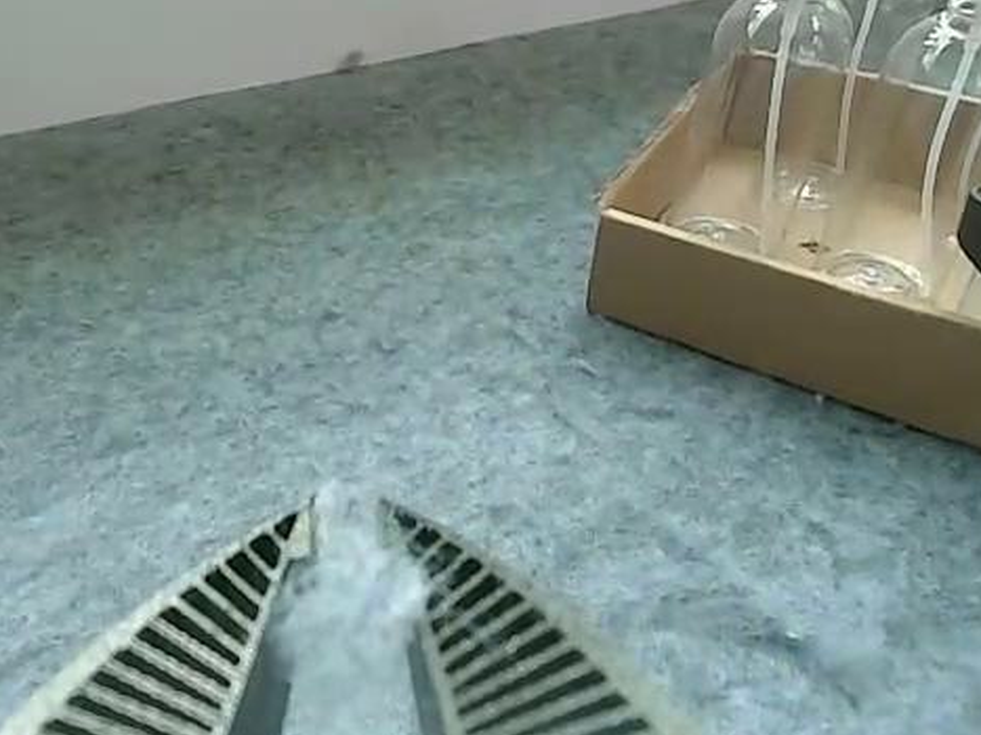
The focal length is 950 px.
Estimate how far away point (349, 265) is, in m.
0.354
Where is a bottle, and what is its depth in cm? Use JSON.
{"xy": [782, 38], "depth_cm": 29.2}
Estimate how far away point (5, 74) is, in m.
0.419
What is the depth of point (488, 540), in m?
0.256
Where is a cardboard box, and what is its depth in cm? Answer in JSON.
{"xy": [950, 374], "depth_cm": 26.9}
